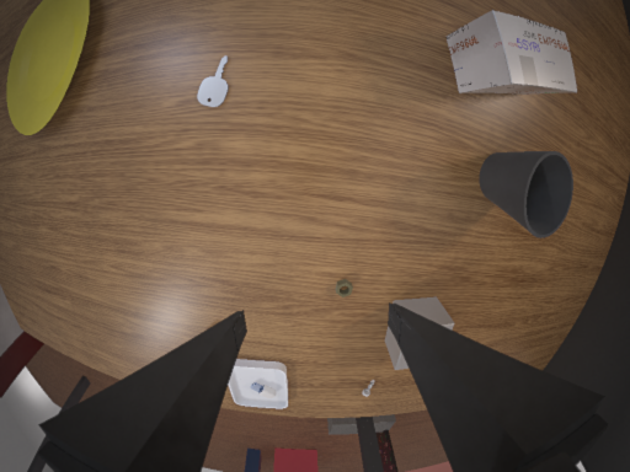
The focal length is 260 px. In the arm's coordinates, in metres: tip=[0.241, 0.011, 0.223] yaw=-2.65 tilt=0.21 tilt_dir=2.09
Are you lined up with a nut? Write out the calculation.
Nut: at (343, 284)
Where the gripper would land: (311, 226)
Gap right in the picture ≈ 0.030 m
Gap up in the picture ≈ -0.061 m
Picture right, in the arm's axes = (cos(yaw), sin(yaw)) = (cos(-2.65), sin(-2.65)) = (-0.882, -0.472)
Picture up, in the arm's axes = (-sin(yaw), cos(yaw)) = (0.472, -0.882)
Move = gap right · picture right + gap up · picture up = 0.030 · (-0.882, -0.472) + (-0.061) · (0.472, -0.882) = (-0.055, 0.040) m
Target = tip + move = (0.241, 0.011) + (-0.055, 0.040) = (0.186, 0.051) m
Length of the move = √((-0.055)² + 0.040²) = 0.068 m
Lined up (within 0.02 m)? 0.068 ≥ 0.02, so no
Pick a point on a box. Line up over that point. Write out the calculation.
Box: at (511, 57)
Where the gripper would land: (311, 226)
Gap right in the picture ≈ 0.148 m
Gap up in the picture ≈ 0.152 m
Picture right, in the arm's axes = (cos(yaw), sin(yaw)) = (cos(-2.65), sin(-2.65)) = (-0.882, -0.472)
Picture up, in the arm's axes = (-sin(yaw), cos(yaw)) = (0.472, -0.882)
Move = gap right · picture right + gap up · picture up = 0.148 · (-0.882, -0.472) + 0.152 · (0.472, -0.882) = (-0.059, -0.204) m
Target = tip + move = (0.241, 0.011) + (-0.059, -0.204) = (0.182, -0.193) m
Length of the move = √((-0.059)² + (-0.204)²) = 0.212 m
Lined up before moving (within 0.02 m)? 0.212 ≥ 0.02, so no
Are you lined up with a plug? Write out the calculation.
Plug: at (263, 390)
Where the gripper would land: (311, 226)
Gap right in the picture ≈ -0.080 m
Gap up in the picture ≈ -0.236 m
Picture right, in the arm's axes = (cos(yaw), sin(yaw)) = (cos(-2.65), sin(-2.65)) = (-0.882, -0.472)
Picture up, in the arm's axes = (-sin(yaw), cos(yaw)) = (0.472, -0.882)
Move = gap right · picture right + gap up · picture up = -0.080 · (-0.882, -0.472) + (-0.236) · (0.472, -0.882) = (-0.041, 0.246) m
Target = tip + move = (0.241, 0.011) + (-0.041, 0.246) = (0.200, 0.257) m
Length of the move = √((-0.041)² + 0.246²) = 0.249 m
Lined up (within 0.02 m)? 0.249 ≥ 0.02, so no
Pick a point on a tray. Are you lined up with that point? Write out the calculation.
Tray: at (261, 377)
Where the gripper would land: (311, 226)
Gap right in the picture ≈ -0.082 m
Gap up in the picture ≈ -0.221 m
Picture right, in the arm's axes = (cos(yaw), sin(yaw)) = (cos(-2.65), sin(-2.65)) = (-0.882, -0.472)
Picture up, in the arm's axes = (-sin(yaw), cos(yaw)) = (0.472, -0.882)
Move = gap right · picture right + gap up · picture up = -0.082 · (-0.882, -0.472) + (-0.221) · (0.472, -0.882) = (-0.032, 0.234) m
Target = tip + move = (0.241, 0.011) + (-0.032, 0.234) = (0.209, 0.245) m
Length of the move = √((-0.032)² + 0.234²) = 0.236 m
Lined up (within 0.02 m)? 0.236 ≥ 0.02, so no
